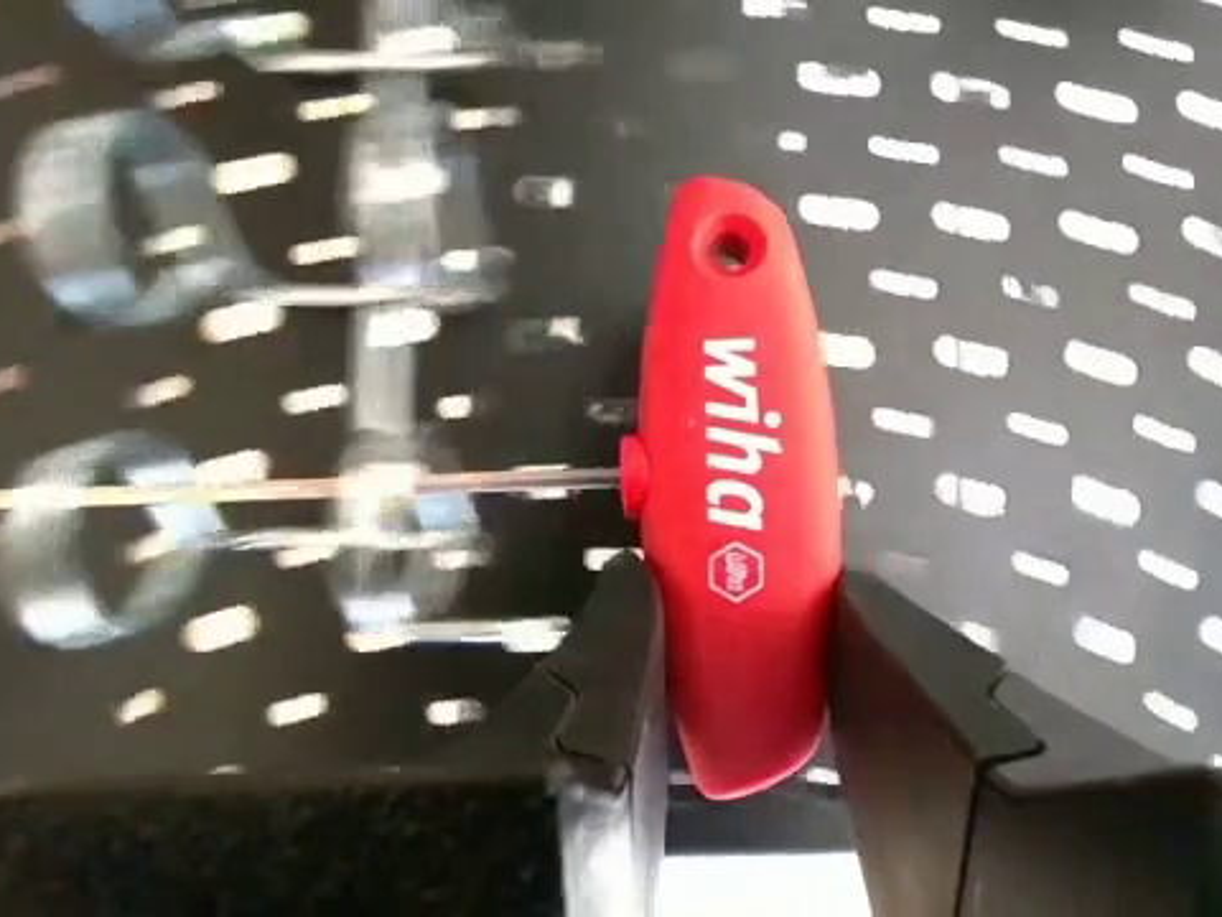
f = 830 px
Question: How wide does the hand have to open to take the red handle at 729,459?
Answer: 2.5 cm.

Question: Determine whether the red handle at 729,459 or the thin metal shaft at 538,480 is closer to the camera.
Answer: The red handle.

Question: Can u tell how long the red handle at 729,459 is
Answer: 7.5 cm.

